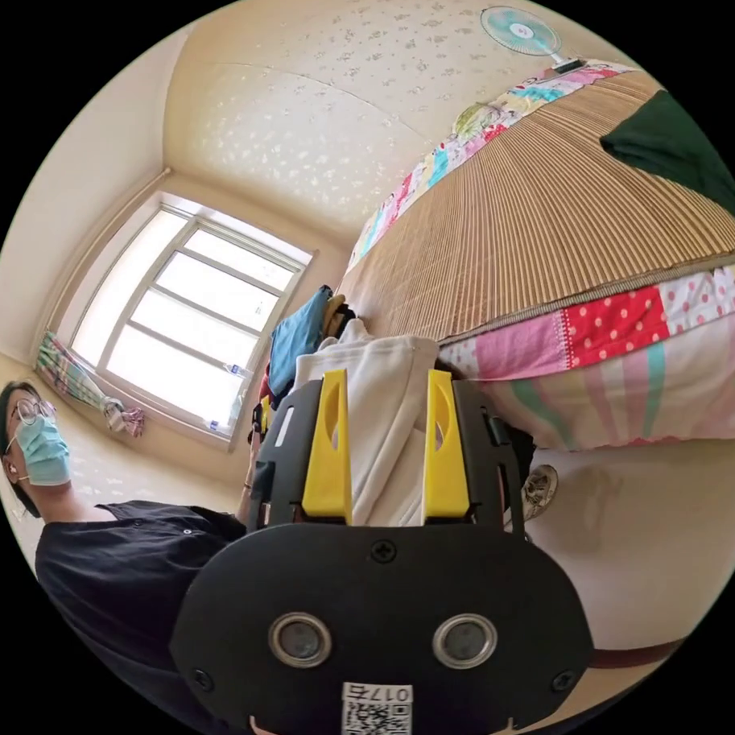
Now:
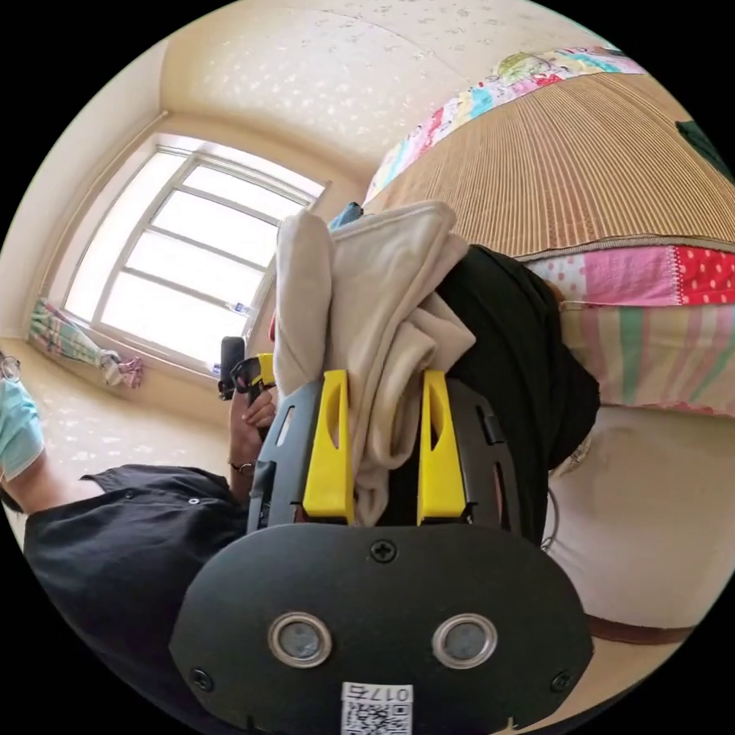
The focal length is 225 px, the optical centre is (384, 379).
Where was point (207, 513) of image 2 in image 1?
[196, 543]
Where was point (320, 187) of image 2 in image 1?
[308, 256]
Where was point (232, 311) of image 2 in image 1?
[228, 372]
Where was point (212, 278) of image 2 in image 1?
[211, 340]
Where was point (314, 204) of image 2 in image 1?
[303, 271]
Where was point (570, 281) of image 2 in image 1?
[465, 363]
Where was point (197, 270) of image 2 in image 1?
[197, 332]
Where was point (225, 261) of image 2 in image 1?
[223, 324]
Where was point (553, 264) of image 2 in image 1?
[453, 349]
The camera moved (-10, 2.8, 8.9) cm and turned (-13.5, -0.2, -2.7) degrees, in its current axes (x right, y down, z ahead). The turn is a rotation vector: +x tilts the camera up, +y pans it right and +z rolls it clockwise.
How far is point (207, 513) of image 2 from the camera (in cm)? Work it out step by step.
Same point in image 1: (196, 543)
Lens distortion: too large to triangulate
Depth ≈ 20.1 cm
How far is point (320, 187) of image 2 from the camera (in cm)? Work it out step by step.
Same point in image 1: (308, 256)
Lens distortion: too large to triangulate
Depth ≈ 149.5 cm
